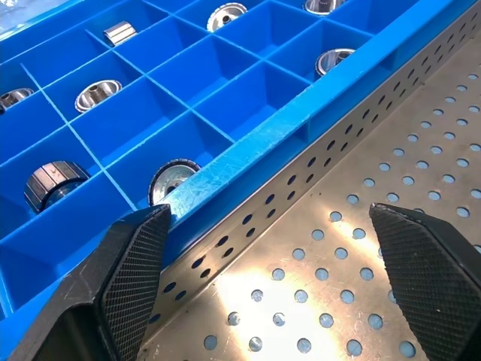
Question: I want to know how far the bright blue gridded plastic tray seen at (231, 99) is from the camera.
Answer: 0.186 meters

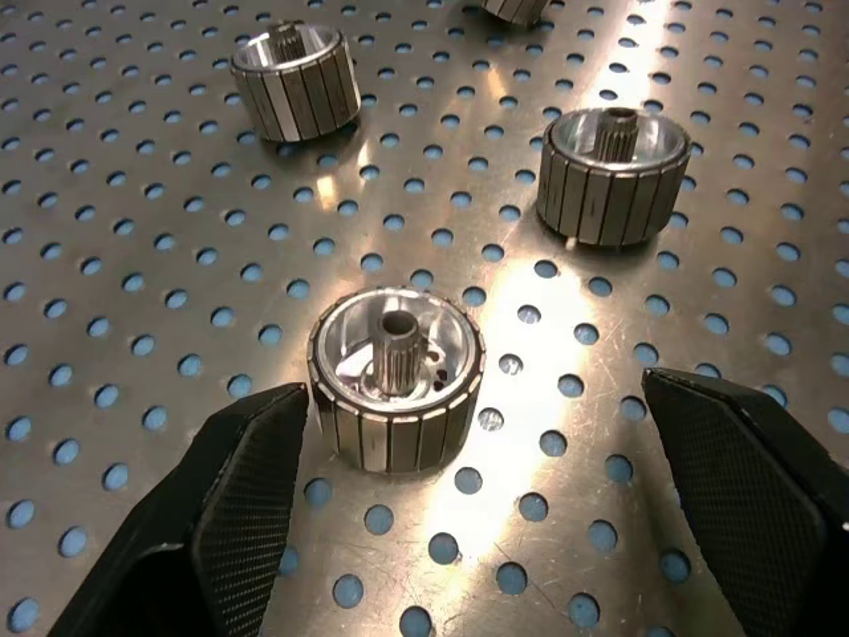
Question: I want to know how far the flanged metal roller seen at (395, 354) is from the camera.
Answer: 0.103 meters

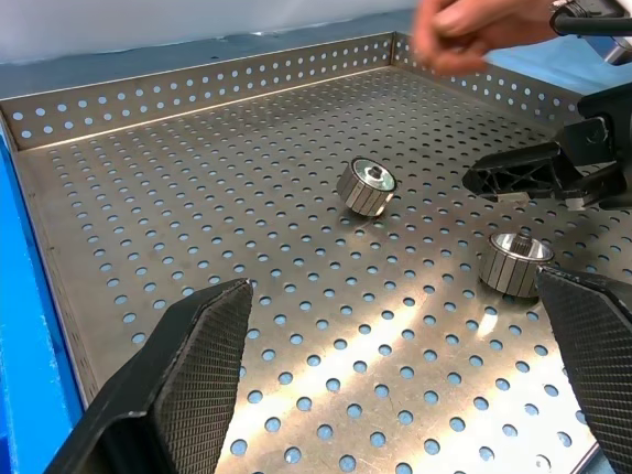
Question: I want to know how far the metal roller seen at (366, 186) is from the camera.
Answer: 0.293 meters

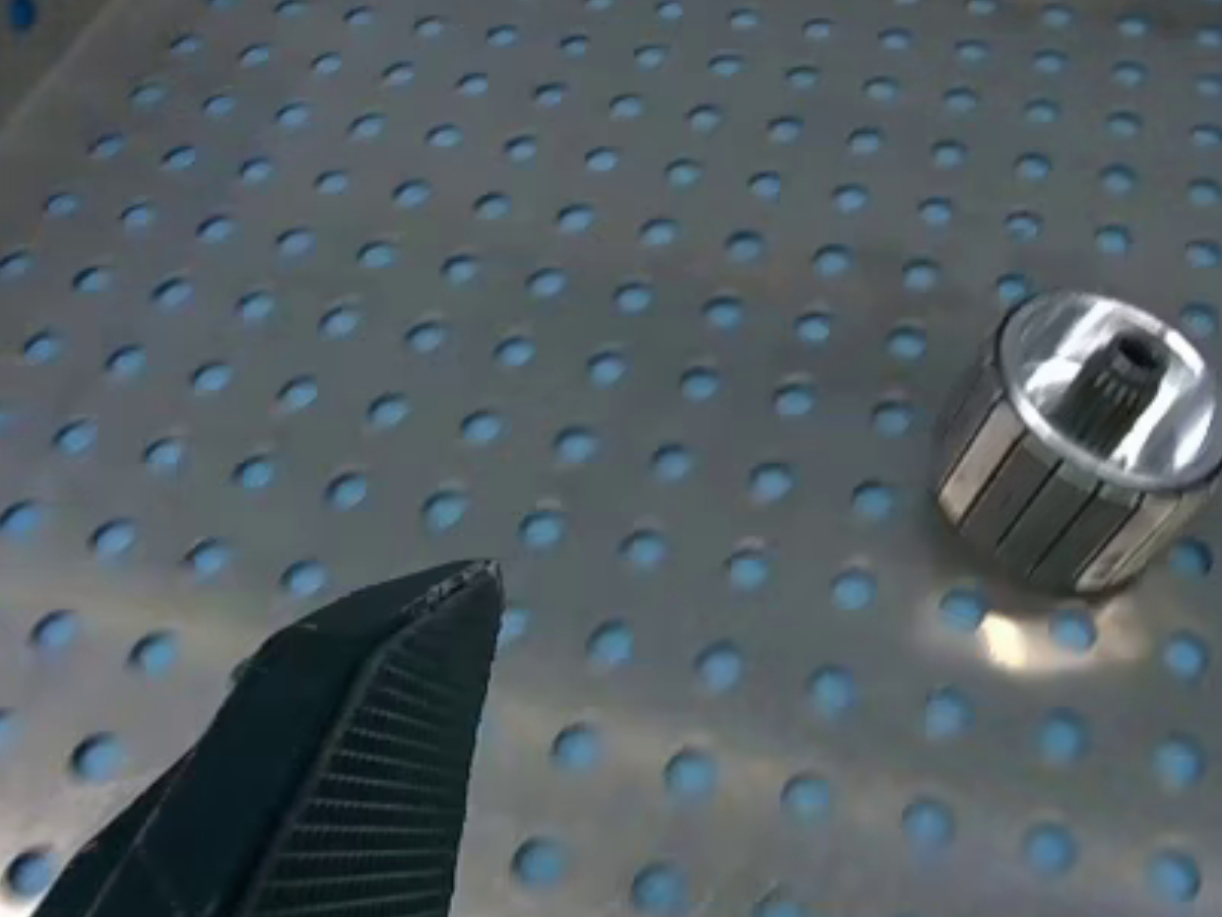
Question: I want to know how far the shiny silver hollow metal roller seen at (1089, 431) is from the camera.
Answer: 0.195 meters

